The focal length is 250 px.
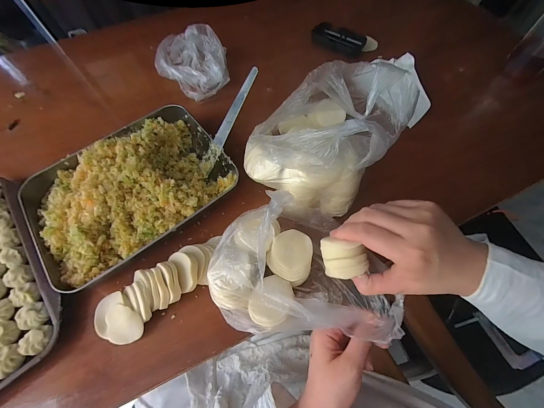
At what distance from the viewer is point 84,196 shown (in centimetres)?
29.8

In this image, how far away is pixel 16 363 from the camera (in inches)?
10.83

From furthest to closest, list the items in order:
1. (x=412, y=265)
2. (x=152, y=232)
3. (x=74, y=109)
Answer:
(x=74, y=109)
(x=152, y=232)
(x=412, y=265)

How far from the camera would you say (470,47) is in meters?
0.526

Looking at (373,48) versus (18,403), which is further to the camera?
(373,48)

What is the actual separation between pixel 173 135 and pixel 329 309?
0.330 metres

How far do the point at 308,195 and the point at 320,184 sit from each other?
21 millimetres

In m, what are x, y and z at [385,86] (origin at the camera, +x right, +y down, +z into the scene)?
(0.144, -0.149, 0.314)

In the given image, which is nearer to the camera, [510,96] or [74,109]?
[510,96]

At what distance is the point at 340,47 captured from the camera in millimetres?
519

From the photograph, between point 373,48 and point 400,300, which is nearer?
point 400,300

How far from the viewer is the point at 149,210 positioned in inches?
12.19

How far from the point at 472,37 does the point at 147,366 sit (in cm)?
83.9

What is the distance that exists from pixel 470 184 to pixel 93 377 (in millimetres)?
591

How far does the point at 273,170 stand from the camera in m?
0.277

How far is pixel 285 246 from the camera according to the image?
285 mm

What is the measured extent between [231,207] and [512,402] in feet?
4.777

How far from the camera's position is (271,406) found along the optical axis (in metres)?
0.265

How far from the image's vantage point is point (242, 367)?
47.6cm

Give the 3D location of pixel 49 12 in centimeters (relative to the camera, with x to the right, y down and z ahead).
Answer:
(-56.1, -48.5, 62.6)

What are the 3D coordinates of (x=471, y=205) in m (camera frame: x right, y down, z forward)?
(0.326, 0.002, 0.405)

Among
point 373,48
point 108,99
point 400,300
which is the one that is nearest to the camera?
point 400,300

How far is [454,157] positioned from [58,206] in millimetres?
601
